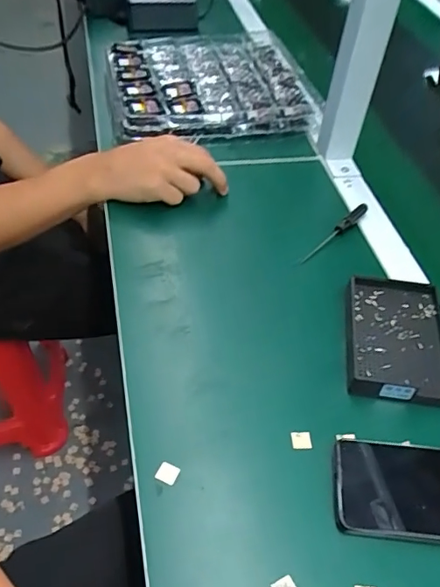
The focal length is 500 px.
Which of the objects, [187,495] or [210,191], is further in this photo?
[210,191]

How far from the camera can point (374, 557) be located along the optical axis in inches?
13.49

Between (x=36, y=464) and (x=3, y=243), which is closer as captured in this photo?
(x=3, y=243)

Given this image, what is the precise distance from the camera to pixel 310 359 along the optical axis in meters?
0.472

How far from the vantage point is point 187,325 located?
0.500 meters

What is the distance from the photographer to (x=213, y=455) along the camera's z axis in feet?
1.313

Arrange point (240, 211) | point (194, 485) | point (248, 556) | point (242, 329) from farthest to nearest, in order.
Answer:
point (240, 211), point (242, 329), point (194, 485), point (248, 556)

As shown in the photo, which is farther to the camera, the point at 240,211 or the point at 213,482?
the point at 240,211

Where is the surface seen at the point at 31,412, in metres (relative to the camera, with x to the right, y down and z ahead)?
(-0.404, 0.255, 1.041)

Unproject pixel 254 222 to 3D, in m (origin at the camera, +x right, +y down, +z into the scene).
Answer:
(0.040, -0.081, 0.626)

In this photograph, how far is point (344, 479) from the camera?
385mm

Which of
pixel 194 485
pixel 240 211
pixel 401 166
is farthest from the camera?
pixel 401 166

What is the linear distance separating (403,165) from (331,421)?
827mm

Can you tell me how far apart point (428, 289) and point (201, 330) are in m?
0.236

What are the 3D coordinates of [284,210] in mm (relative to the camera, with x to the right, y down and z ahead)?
(79, -97, 643)

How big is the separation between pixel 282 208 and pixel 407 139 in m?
0.668

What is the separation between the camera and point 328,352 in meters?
0.477

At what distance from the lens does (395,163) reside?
110.5 cm

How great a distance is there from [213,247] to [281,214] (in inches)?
4.17

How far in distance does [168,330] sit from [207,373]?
2.48 inches

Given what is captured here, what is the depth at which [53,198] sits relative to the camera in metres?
0.627

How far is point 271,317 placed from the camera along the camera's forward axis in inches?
20.13

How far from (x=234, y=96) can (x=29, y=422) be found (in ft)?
2.508
